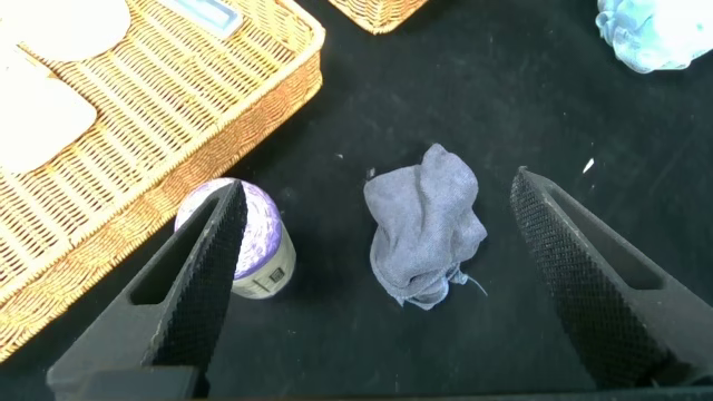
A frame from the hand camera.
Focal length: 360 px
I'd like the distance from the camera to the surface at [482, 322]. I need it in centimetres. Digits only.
30.7
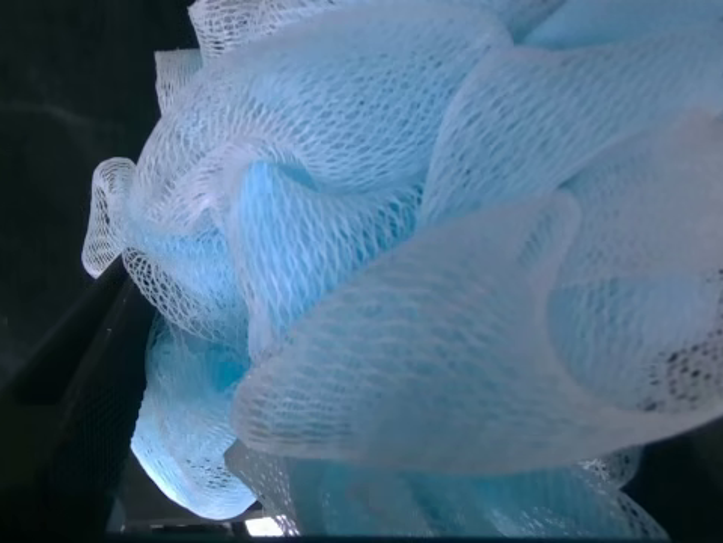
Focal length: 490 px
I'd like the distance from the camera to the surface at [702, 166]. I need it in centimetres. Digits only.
7.3
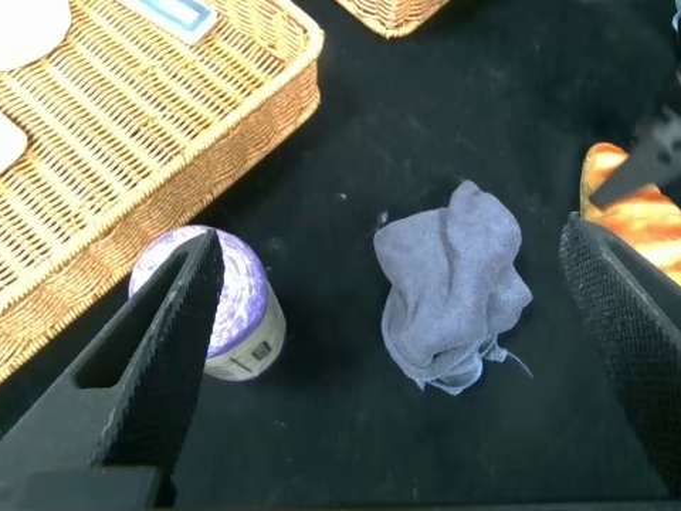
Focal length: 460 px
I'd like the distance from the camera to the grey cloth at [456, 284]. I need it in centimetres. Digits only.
26.9
